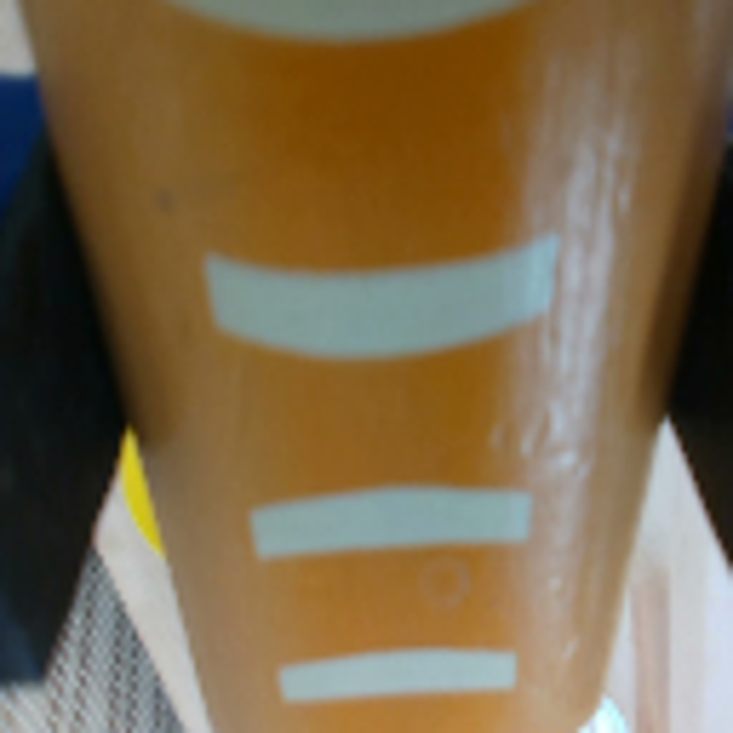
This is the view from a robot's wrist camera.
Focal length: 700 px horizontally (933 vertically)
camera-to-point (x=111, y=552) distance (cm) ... 43
